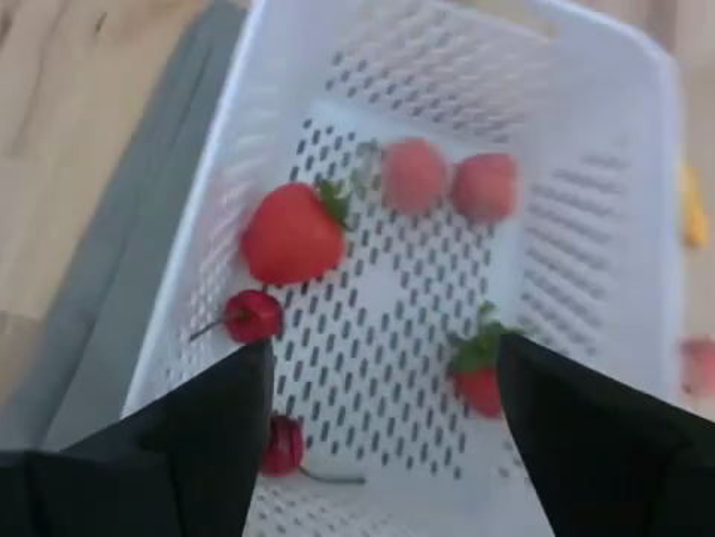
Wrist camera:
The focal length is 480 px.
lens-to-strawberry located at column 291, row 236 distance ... 18.4 centimeters
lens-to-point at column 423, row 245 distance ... 23.0 centimeters
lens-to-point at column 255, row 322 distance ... 18.6 centimeters
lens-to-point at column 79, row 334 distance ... 18.8 centimeters
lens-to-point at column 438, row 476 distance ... 20.6 centimeters
